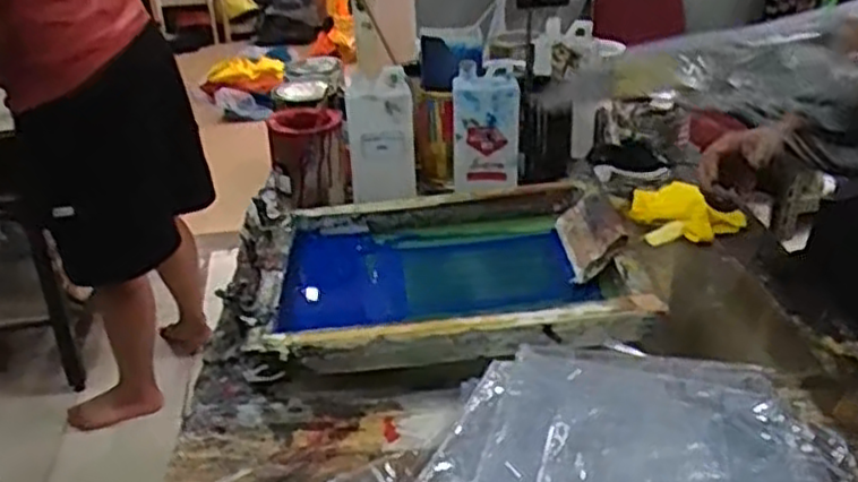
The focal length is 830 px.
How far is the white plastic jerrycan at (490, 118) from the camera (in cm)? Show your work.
Edge pixels: (472, 61), (472, 191)
True span ≈ 19.4 cm
Apparent span = 191 - 61 = 130 px
Distance from the camera = focal length × true span / apparent span = 830 × 19.4 / 130 = 123.9 cm
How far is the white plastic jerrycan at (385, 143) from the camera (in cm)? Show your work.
Edge pixels: (387, 66), (394, 200)
True span ≈ 19.8 cm
Apparent span = √((394 - 387)² + (200 - 66)²) = 134 px
Distance from the camera = focal length × true span / apparent span = 830 × 19.8 / 134 = 122.6 cm
